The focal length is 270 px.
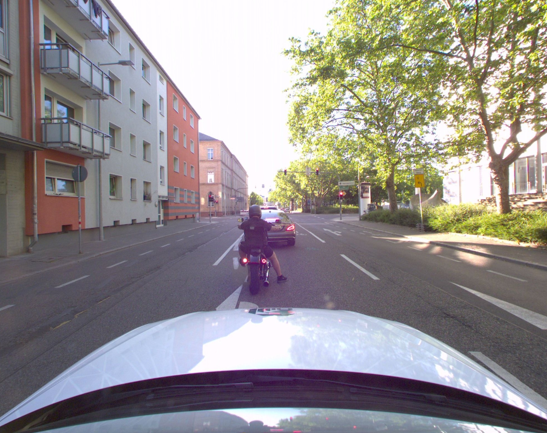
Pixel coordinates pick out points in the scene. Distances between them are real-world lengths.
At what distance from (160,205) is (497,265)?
2108 cm

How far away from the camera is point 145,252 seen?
9.88m

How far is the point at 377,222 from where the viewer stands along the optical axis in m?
22.7

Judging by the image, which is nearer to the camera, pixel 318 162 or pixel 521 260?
pixel 521 260

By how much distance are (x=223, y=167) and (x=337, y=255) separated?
149 feet

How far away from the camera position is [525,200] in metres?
18.0

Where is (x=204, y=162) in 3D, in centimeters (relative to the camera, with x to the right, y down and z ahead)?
(-1253, -970, 4808)

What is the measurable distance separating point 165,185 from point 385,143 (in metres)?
16.9

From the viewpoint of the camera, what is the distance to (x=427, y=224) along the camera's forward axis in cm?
1479

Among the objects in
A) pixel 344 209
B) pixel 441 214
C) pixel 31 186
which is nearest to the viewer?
pixel 31 186

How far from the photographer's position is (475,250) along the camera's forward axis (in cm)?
917

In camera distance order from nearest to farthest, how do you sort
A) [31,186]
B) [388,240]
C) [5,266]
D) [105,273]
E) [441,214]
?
[105,273]
[5,266]
[31,186]
[388,240]
[441,214]

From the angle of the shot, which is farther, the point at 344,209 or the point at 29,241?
the point at 344,209

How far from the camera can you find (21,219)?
9145 mm

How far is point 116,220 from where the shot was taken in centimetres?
1448

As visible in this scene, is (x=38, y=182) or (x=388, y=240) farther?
(x=388, y=240)

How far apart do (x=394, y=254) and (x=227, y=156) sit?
49701 mm

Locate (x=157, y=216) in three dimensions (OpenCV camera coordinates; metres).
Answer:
(-8.69, -0.03, 19.90)

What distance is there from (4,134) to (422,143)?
23525 millimetres

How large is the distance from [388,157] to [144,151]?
56.0 ft

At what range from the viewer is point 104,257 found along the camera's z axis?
30.0 feet

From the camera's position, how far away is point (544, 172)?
72.0ft

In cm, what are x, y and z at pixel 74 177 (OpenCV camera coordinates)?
(-899, -175, 1184)
